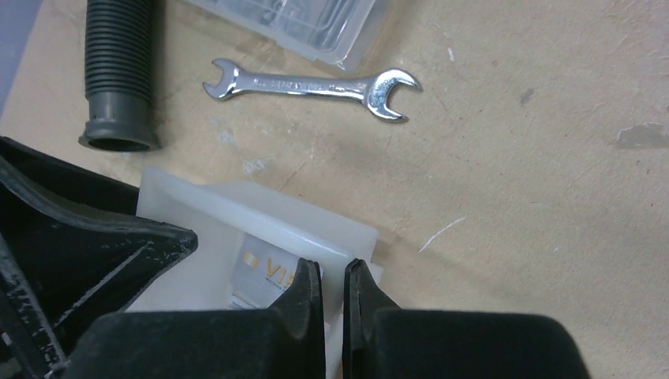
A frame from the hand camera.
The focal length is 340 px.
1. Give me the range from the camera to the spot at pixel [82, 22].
about 34.3 cm
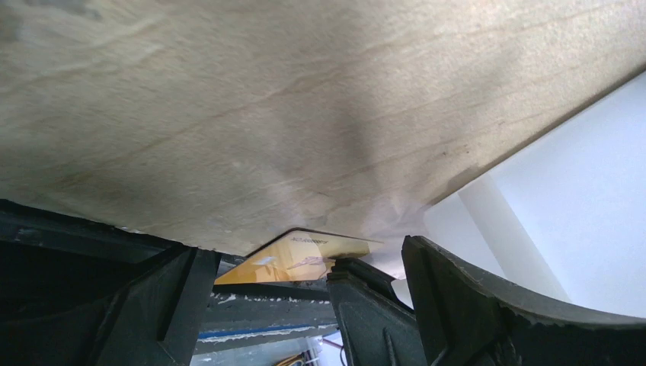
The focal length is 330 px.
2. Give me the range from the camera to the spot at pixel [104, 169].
about 6.7 cm
